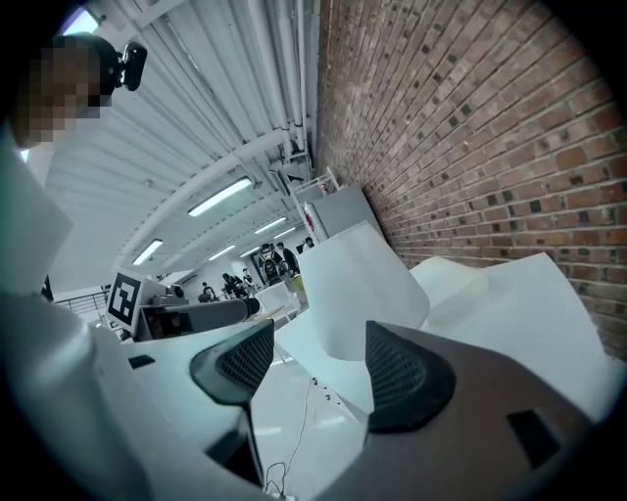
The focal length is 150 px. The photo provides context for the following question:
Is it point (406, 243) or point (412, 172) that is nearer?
point (412, 172)

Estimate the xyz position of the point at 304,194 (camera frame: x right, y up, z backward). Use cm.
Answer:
(-14.2, 73.5, -192.8)

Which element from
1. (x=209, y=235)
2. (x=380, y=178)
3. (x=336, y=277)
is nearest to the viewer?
(x=336, y=277)

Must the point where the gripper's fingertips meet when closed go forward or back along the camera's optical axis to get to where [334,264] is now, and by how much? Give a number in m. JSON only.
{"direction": "forward", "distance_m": 0.099}

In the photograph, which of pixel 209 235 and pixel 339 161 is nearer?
pixel 339 161

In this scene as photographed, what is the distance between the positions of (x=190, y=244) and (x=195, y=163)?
319.7 centimetres

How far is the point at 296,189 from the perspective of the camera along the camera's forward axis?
1.949m

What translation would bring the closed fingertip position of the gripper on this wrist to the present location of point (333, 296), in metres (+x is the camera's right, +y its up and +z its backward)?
(0.033, -0.014, -0.091)

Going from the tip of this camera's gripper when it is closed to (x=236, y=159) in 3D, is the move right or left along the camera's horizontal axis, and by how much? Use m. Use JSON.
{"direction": "left", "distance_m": 1.167}

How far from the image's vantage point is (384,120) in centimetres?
70.3

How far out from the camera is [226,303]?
0.447ft

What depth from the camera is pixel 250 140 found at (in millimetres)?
1850

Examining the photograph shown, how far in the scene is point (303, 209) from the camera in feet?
6.448

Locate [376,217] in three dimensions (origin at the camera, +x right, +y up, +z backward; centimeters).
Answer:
(65.5, 32.6, -148.2)

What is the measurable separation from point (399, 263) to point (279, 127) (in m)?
2.572

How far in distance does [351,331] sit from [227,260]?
4638 millimetres

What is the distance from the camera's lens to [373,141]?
913 mm

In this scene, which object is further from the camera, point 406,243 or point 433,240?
point 406,243

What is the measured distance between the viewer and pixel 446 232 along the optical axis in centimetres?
69.3

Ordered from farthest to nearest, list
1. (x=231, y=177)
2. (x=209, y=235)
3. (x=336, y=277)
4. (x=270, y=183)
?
(x=209, y=235)
(x=270, y=183)
(x=231, y=177)
(x=336, y=277)

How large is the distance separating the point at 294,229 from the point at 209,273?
2976mm

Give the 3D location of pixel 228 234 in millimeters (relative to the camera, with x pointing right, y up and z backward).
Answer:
(-2456, 406, -3880)

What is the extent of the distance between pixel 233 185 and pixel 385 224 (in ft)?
7.383

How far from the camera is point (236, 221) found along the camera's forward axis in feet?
12.643

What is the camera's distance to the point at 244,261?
402.6 centimetres

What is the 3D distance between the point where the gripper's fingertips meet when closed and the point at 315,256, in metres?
0.122

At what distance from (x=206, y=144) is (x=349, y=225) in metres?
2.162
